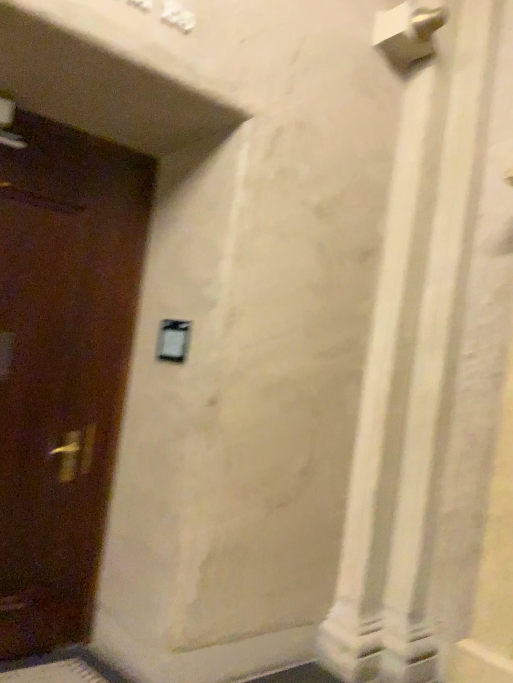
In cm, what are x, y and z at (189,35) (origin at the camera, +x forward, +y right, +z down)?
(244, -29, -130)

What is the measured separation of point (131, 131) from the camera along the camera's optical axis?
9.09 ft

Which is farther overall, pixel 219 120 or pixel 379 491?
pixel 379 491

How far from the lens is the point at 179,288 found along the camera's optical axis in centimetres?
281

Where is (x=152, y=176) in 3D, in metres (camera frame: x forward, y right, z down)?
(3.03, -0.56, -0.86)

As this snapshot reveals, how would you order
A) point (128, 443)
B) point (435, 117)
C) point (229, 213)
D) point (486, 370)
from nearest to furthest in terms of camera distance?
point (229, 213)
point (128, 443)
point (486, 370)
point (435, 117)

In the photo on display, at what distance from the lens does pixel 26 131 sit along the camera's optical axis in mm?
2613

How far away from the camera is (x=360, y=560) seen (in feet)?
10.3

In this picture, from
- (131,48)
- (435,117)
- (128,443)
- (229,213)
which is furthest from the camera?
(435,117)

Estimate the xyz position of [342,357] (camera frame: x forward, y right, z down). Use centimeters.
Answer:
(316, 46, 10)

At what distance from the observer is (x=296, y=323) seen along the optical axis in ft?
9.64

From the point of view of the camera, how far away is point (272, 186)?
280cm

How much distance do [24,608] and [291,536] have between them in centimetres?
133

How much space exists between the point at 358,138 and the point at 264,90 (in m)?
0.67

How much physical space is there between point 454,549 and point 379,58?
2730 mm

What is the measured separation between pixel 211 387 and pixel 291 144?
1.27 metres

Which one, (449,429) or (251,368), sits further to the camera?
(449,429)

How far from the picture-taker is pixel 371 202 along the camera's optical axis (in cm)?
320

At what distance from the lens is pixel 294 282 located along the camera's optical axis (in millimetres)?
2912

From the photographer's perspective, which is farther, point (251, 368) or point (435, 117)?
point (435, 117)

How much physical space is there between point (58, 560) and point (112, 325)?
1.18 metres

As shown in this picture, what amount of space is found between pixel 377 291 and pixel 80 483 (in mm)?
1866

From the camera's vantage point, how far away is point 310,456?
3.05m
